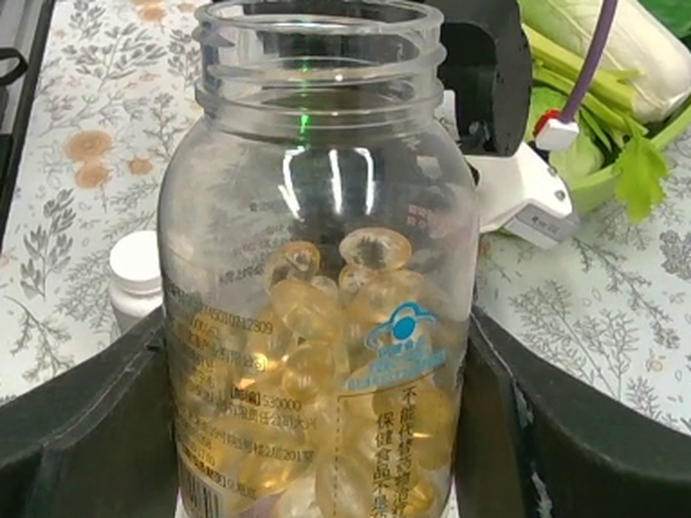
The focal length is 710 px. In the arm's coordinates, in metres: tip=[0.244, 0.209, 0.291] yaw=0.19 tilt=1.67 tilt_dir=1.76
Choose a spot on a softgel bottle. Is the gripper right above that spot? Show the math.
Softgel bottle: at (320, 221)
Spot straight below the gripper: (320, 312)
Error right in the image ≈ -0.001 m
Error up in the image ≈ -0.027 m, ignoring height (the point only appears above the landing spot because of the viewpoint)
Image right, in the arm's axes = (cos(yaw), sin(yaw)) = (cos(0.19), sin(0.19)) = (0.982, 0.189)
Image up, in the arm's axes = (-sin(yaw), cos(yaw)) = (-0.189, 0.982)
Move = error right × image right + error up × image up = -0.001 × (0.982, 0.189) + (-0.027) × (-0.189, 0.982) = (0.004, -0.027) m
Target = tip + move = (0.244, 0.209) + (0.004, -0.027) = (0.248, 0.182) m
Length of the move = √(0.004² + (-0.027)²) = 0.027 m
Lined up (within 0.02 m)? 0.027 ≥ 0.02, so no
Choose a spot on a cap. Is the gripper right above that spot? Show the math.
Cap: at (136, 271)
Spot straight below the gripper: (320, 312)
Error right in the image ≈ -0.101 m
Error up in the image ≈ 0.173 m
Image right, in the arm's axes = (cos(yaw), sin(yaw)) = (cos(0.19), sin(0.19)) = (0.982, 0.189)
Image up, in the arm's axes = (-sin(yaw), cos(yaw)) = (-0.189, 0.982)
Move = error right × image right + error up × image up = -0.101 × (0.982, 0.189) + 0.173 × (-0.189, 0.982) = (-0.132, 0.151) m
Target = tip + move = (0.244, 0.209) + (-0.132, 0.151) = (0.112, 0.360) m
Length of the move = √((-0.132)² + 0.151²) = 0.201 m
Lined up (within 0.02 m)? 0.201 ≥ 0.02, so no
